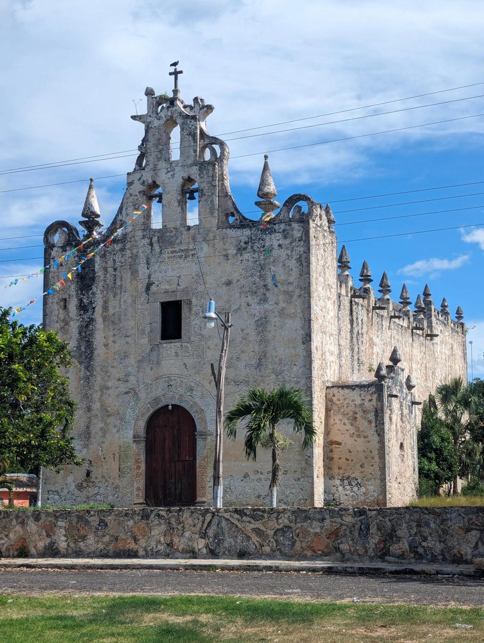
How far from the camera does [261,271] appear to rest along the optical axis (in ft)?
80.0

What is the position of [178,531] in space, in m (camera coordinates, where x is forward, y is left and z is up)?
(16.84, 1.17, -3.86)

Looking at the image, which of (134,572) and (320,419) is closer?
(134,572)

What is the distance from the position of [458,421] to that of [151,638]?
2951 centimetres

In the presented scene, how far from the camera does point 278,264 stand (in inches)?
956

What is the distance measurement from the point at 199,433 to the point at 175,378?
167cm

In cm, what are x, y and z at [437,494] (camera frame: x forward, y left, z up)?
(3198, -681, -604)

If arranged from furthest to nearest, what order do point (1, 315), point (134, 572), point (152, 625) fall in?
point (1, 315)
point (134, 572)
point (152, 625)

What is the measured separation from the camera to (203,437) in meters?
24.4

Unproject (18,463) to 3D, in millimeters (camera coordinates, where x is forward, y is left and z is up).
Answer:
(22594, 5490, -3485)

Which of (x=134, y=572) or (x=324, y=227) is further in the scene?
(x=324, y=227)

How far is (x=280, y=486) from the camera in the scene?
23.3 m

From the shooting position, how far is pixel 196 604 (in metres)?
11.1

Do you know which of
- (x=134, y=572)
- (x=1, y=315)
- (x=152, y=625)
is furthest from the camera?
(x=1, y=315)

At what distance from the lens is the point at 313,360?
23625 mm

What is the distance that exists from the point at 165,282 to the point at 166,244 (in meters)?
1.09

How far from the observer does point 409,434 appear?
26734 millimetres

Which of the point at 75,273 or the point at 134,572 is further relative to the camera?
the point at 75,273

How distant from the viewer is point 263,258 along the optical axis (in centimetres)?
2442

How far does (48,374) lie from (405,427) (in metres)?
10.2

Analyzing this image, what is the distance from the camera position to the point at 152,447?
25.2 meters

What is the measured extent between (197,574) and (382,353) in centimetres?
1784

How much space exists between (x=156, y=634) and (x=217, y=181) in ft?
57.4
